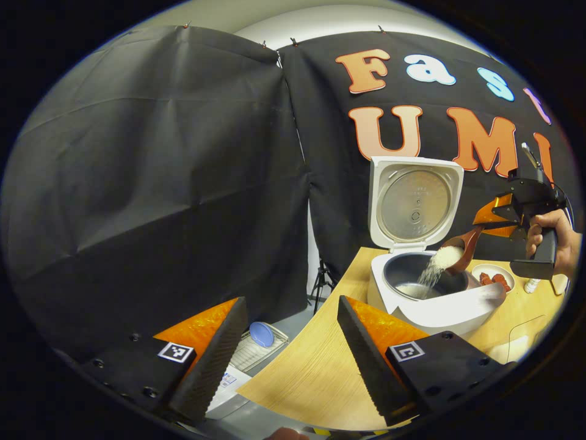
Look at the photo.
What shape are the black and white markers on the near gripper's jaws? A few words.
Roughly square
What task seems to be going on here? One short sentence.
Someone is using a handheld gripper to pour white grains, probably rice, into a cooker.
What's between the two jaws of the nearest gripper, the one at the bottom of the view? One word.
Nothing
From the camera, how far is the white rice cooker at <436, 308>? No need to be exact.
About 0.20 m.
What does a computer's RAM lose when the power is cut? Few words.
The data stored in it
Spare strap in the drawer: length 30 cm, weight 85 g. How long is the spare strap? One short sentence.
The spare strap is 30 cm long.
